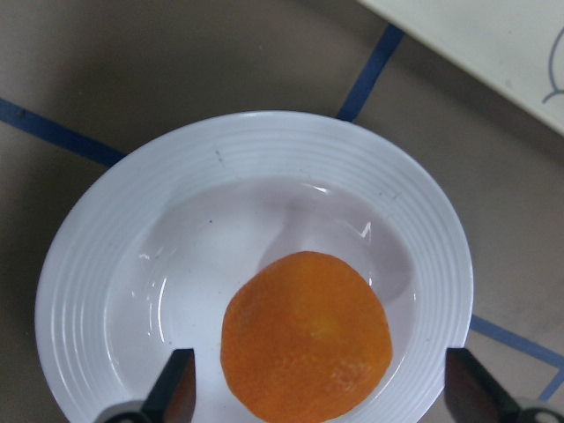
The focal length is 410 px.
<question>Length of the straight line joining pixel (326, 233) and pixel (487, 26)? (Unit: cm) Leave out the unit.</question>
<answer>13.4</answer>
<question>If you stretched a string from pixel (86, 146) straight to pixel (51, 317), how long would it be? (Unit: cm) Leave out the unit.</question>
<answer>8.1</answer>
<question>Find the distance between pixel (487, 26) and the camera. (Unit: cm) Leave out the unit.</question>
<answer>20.7</answer>
